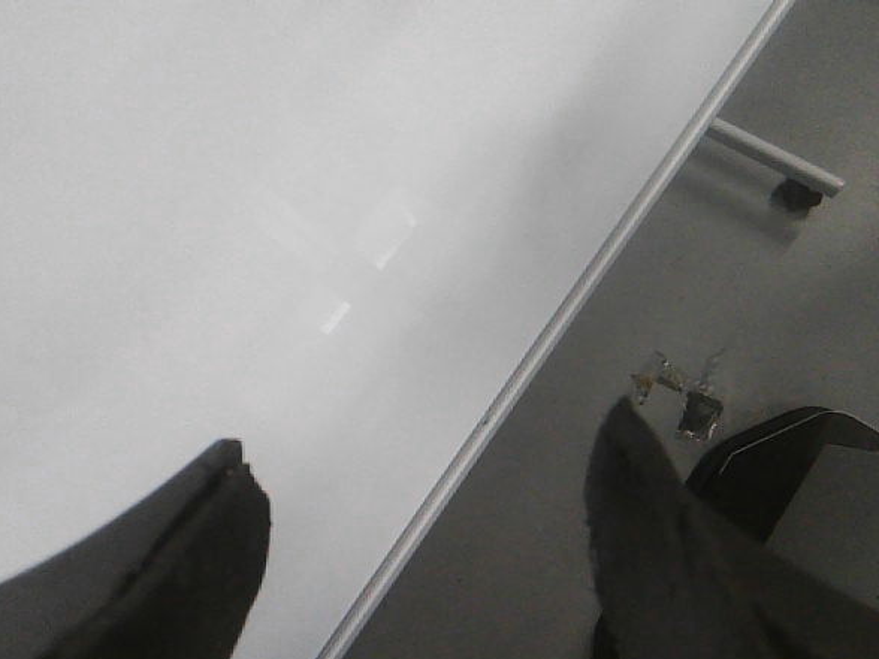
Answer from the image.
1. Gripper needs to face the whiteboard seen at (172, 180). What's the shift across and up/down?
left: 0.099 m, up: 0.023 m
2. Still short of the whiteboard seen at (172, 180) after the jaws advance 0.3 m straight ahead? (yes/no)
no
